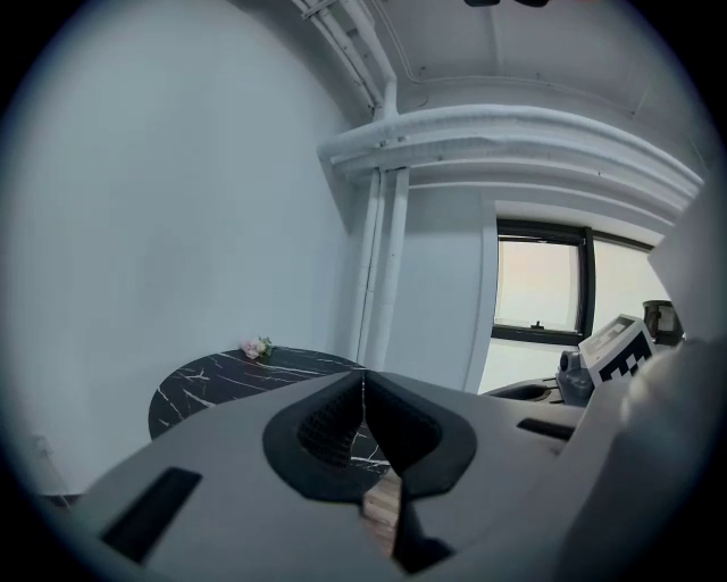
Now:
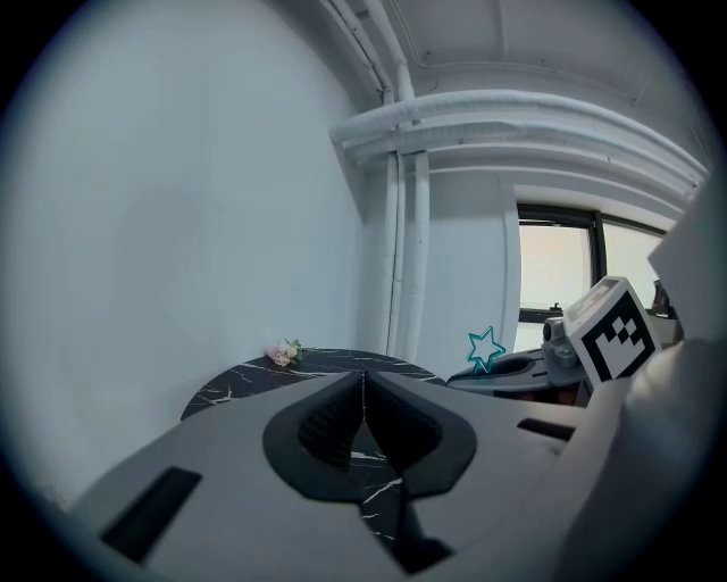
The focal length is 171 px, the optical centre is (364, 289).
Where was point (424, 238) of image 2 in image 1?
[397, 251]
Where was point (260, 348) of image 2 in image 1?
[236, 342]
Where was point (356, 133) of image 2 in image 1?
[340, 150]
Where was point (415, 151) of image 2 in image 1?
[397, 168]
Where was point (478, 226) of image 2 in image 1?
[455, 241]
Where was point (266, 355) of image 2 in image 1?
[240, 348]
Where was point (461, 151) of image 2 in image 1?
[444, 167]
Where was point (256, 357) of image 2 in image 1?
[231, 349]
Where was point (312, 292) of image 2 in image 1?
[289, 296]
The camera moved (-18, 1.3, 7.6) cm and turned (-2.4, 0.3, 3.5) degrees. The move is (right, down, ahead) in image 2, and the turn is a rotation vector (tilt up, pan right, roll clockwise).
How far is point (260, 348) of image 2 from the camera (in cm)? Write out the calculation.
In image 1: (236, 342)
Lens distortion: too large to triangulate
Depth ~ 66.9 cm
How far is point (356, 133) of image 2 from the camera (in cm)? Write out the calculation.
In image 1: (340, 150)
Lens distortion: too large to triangulate
Depth ~ 90.7 cm
